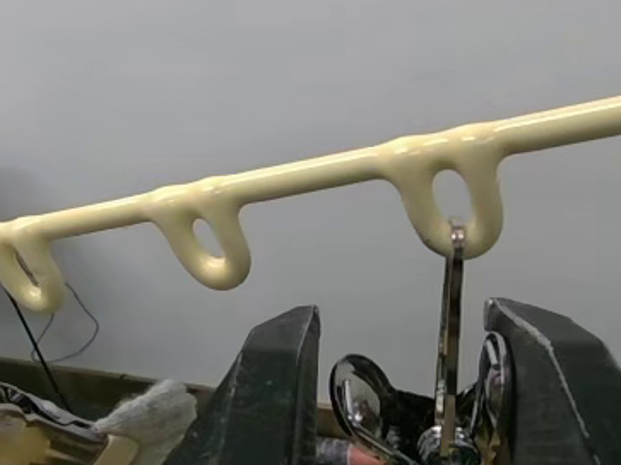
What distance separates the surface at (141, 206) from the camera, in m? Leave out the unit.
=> 0.112
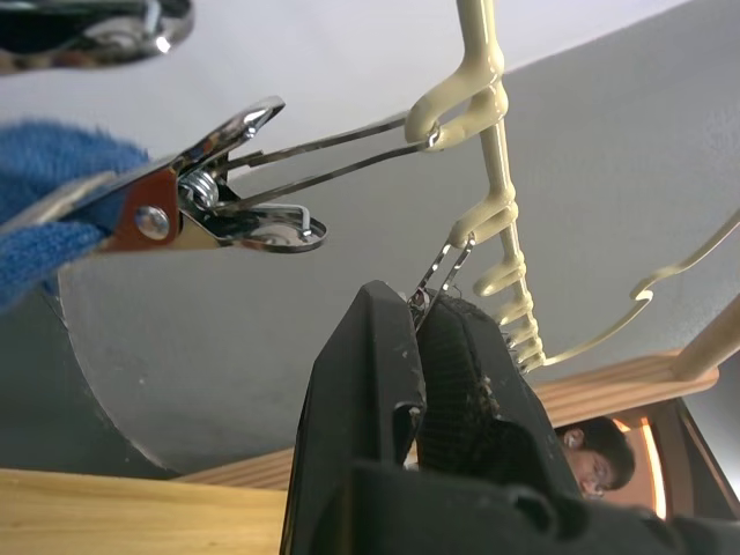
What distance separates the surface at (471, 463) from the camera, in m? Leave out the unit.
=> 0.066
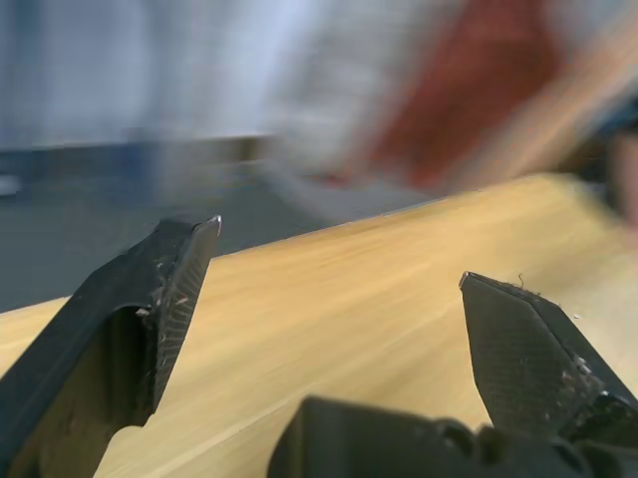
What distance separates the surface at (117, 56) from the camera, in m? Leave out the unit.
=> 0.830
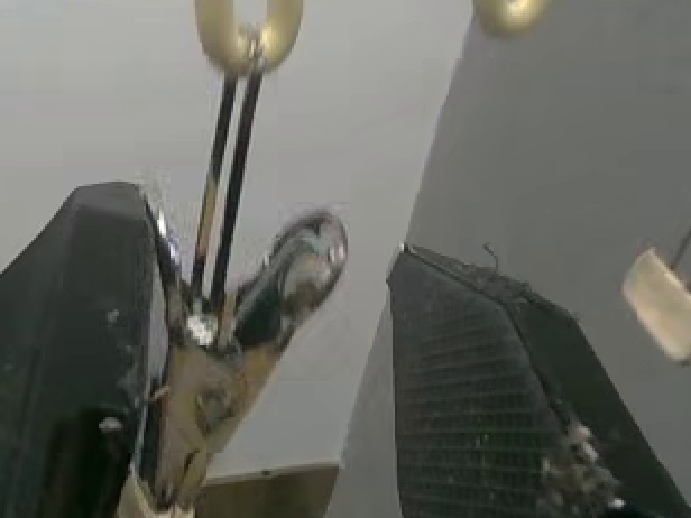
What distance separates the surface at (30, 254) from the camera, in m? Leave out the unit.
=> 0.080
